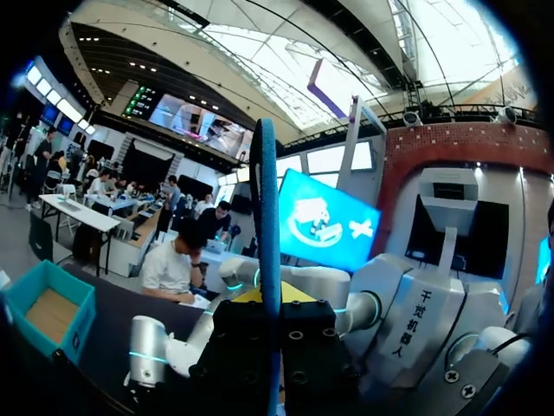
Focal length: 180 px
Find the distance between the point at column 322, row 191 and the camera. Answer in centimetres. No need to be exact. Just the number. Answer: 149
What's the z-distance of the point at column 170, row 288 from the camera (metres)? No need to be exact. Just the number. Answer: 1.13
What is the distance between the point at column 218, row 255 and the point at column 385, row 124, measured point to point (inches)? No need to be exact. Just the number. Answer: 155
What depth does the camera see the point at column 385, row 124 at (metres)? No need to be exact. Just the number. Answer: 2.99
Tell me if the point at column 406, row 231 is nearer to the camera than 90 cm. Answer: no
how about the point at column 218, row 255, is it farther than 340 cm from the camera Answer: no
